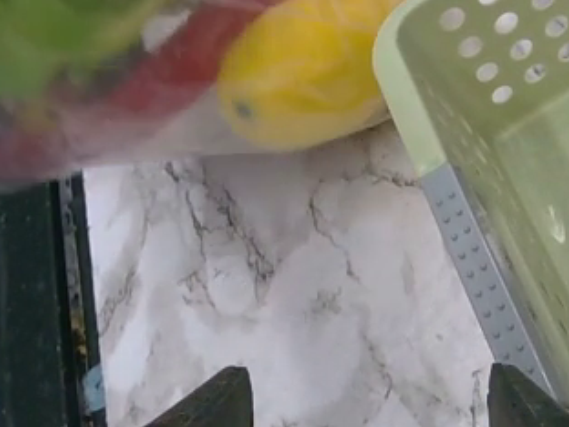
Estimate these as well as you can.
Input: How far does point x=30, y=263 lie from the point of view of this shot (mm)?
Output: ~473 millimeters
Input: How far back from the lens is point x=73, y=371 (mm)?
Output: ~422 millimeters
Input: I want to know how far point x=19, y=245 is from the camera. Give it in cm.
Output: ~48.7 centimeters
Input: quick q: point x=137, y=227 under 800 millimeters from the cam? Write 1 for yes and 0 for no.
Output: 1
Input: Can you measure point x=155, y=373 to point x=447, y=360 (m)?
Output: ~0.162 meters
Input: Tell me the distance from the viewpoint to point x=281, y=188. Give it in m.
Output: ~0.366 meters
